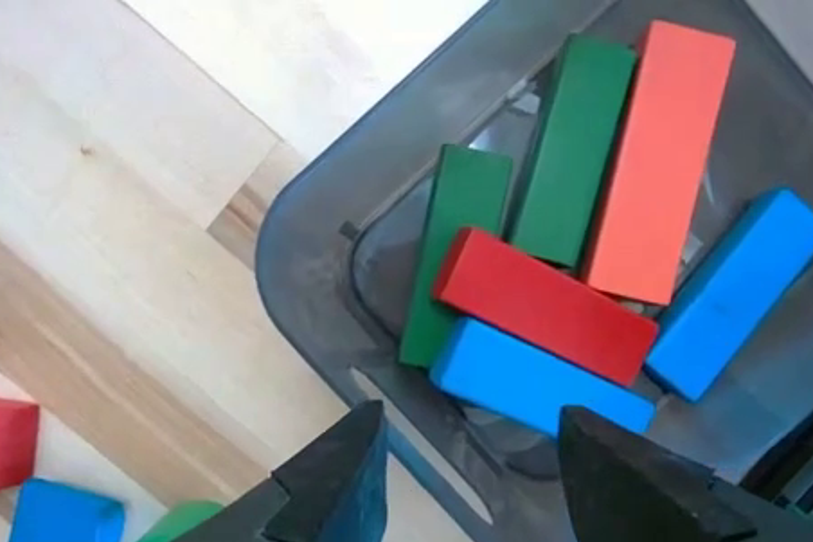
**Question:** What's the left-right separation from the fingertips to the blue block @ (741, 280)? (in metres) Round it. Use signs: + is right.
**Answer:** 0.10

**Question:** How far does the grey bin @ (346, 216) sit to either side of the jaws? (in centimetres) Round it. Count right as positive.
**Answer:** -4

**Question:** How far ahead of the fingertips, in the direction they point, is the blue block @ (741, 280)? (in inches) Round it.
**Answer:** 4

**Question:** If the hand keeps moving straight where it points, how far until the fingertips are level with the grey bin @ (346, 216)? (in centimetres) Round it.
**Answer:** 12

